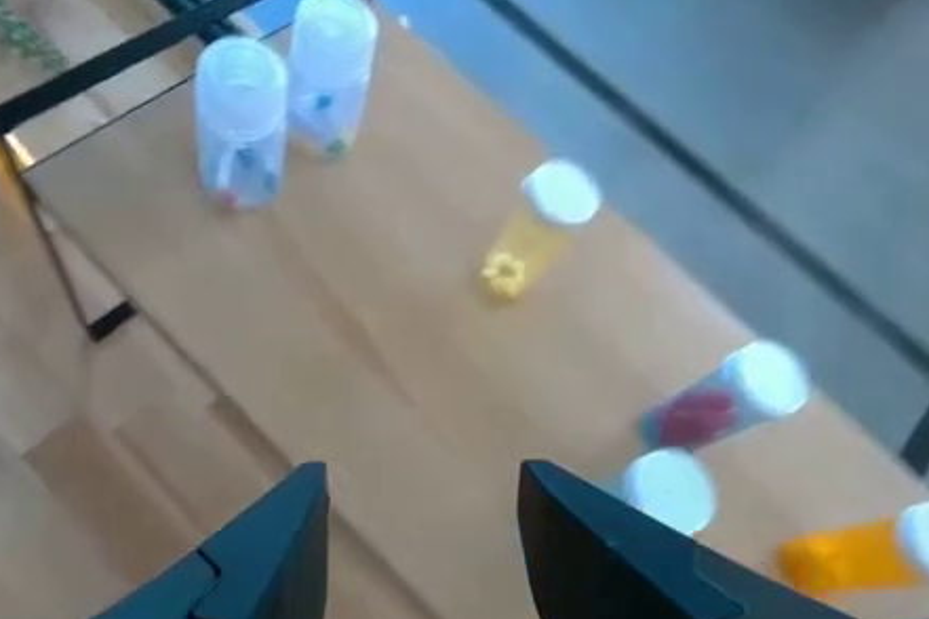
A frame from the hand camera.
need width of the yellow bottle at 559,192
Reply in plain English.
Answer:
It measures about 24 millimetres.
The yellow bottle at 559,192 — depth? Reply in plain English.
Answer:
Approximately 241 millimetres.
